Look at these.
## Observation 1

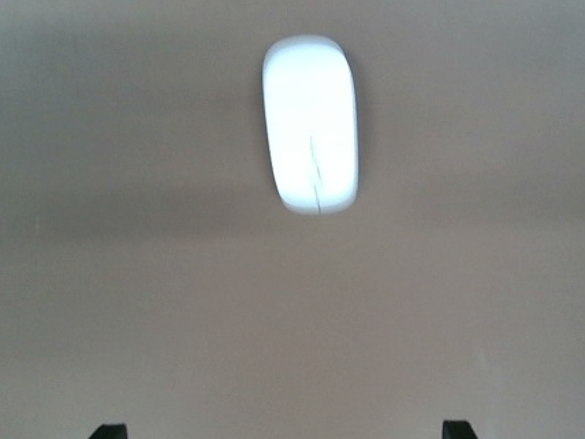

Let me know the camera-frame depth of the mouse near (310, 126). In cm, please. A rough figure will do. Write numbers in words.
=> Thirty-six centimetres.
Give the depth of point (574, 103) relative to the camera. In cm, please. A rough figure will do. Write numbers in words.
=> Thirty-six centimetres.
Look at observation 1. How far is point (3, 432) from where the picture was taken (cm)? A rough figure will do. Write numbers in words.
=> Fifty centimetres.
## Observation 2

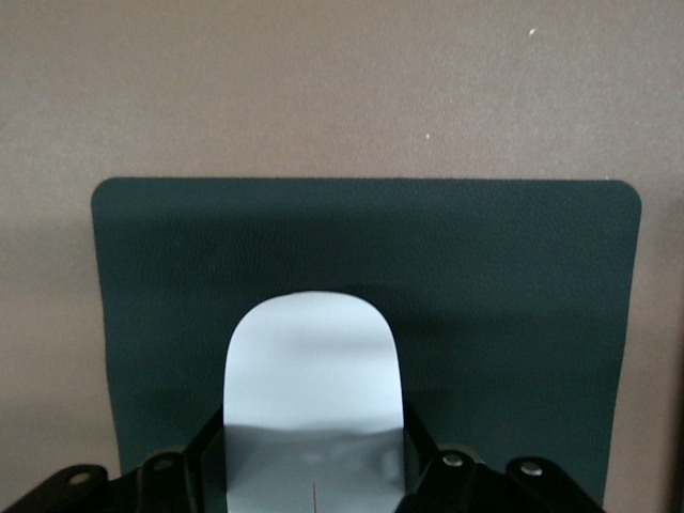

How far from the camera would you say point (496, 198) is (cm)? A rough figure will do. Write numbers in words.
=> Fifteen centimetres.
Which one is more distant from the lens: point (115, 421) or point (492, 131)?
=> Point (115, 421).
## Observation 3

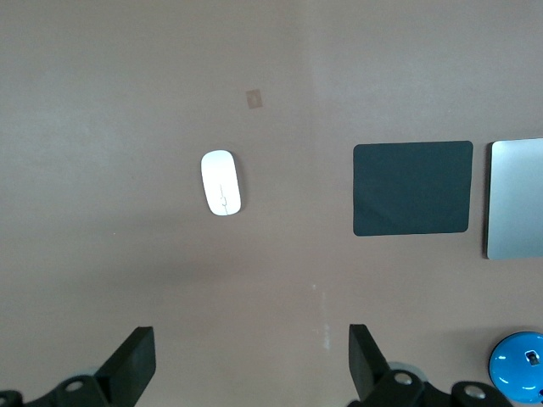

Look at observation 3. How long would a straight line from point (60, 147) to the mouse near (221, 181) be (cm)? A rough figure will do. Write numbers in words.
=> Twenty-nine centimetres.
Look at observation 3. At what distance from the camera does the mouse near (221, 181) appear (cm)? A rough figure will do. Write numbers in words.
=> Fifty-seven centimetres.
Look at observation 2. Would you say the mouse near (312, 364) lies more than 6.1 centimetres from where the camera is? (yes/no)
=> Yes.
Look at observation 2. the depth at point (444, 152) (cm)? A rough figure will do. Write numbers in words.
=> Fifteen centimetres.
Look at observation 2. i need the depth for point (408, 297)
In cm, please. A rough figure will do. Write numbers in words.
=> Sixteen centimetres.
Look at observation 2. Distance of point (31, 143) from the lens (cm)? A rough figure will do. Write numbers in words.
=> Sixteen centimetres.
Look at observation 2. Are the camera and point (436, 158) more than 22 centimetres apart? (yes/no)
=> No.
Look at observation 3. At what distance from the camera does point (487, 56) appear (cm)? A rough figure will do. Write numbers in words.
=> Fifty-four centimetres.
